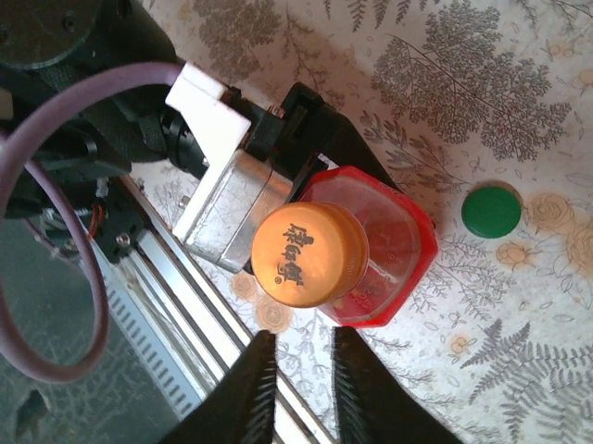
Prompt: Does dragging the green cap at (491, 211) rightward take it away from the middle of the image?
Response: yes

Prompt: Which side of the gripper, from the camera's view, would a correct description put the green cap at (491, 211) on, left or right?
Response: right

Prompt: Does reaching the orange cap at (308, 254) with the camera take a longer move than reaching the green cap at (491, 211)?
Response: no

